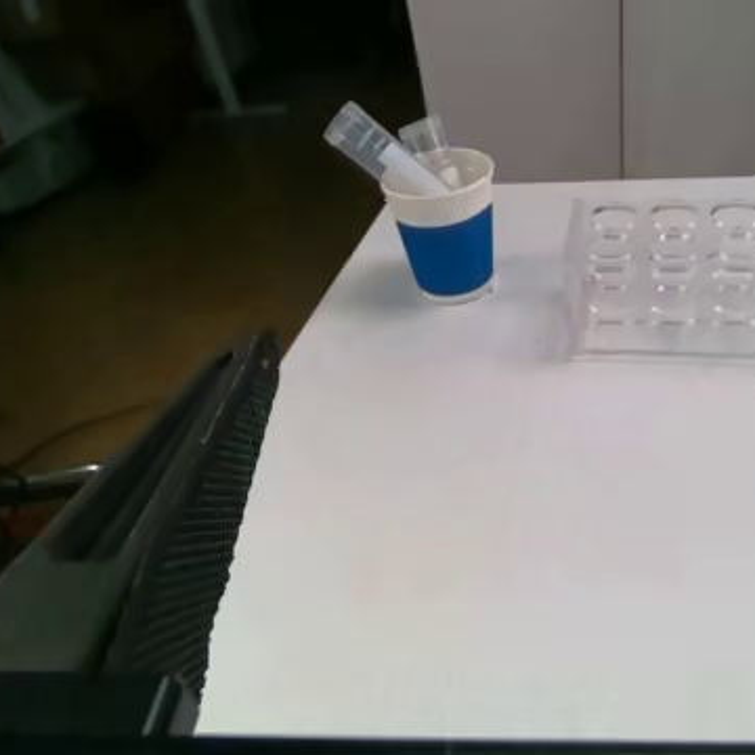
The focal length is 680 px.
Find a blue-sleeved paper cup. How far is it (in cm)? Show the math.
Pixel: (445, 223)
Edges: (397, 226), (491, 226)
Size in pixels = 491 - 397 = 94 px
Physical size: about 6.5 cm
Depth = focal length * physical size / size in pixels = 680 * 6.5 / 94 = 47.0 cm
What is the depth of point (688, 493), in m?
0.346
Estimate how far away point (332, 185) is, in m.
2.576
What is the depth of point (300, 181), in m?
2.653
